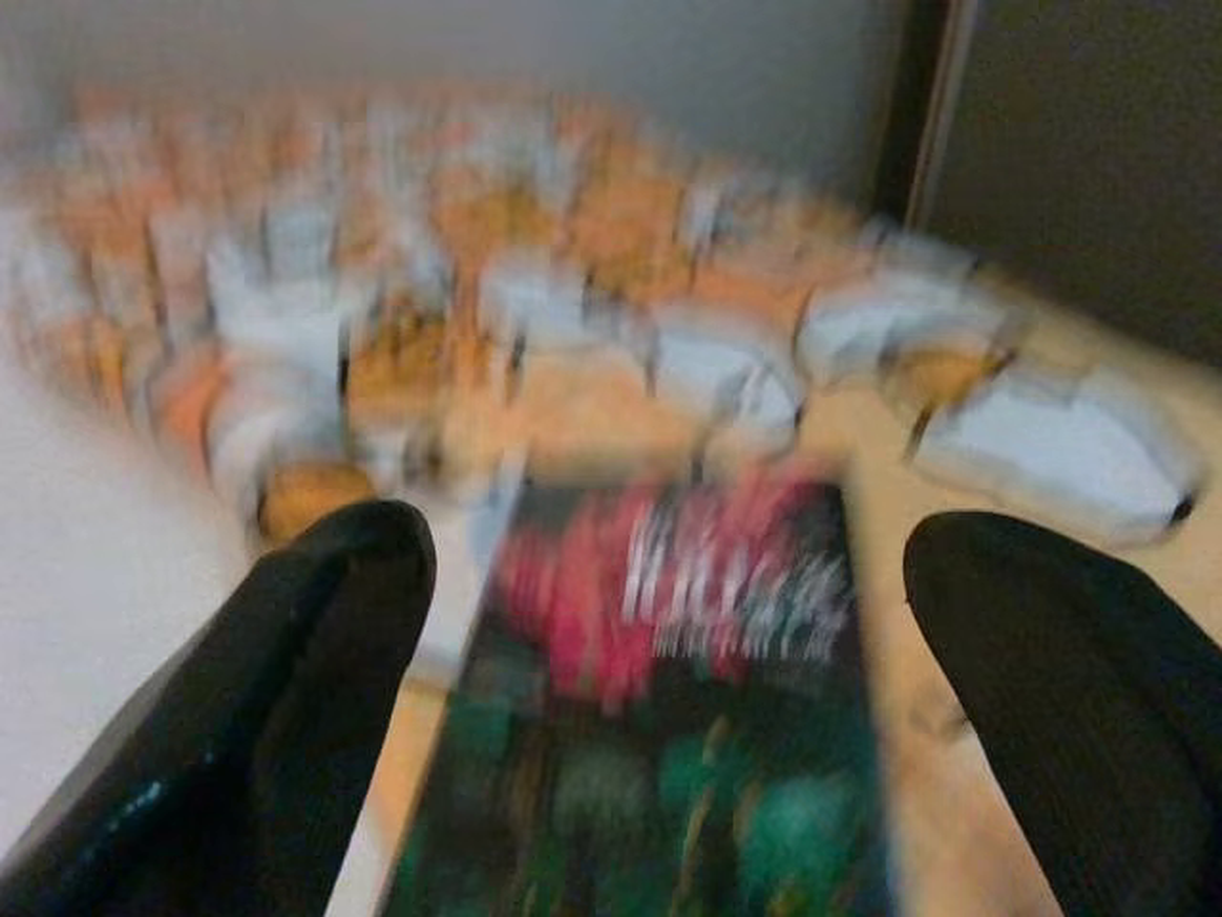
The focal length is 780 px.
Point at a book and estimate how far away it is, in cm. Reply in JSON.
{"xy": [659, 749], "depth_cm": 24.4}
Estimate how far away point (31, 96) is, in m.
0.865
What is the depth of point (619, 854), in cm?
22.2
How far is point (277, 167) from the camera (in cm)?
81.8
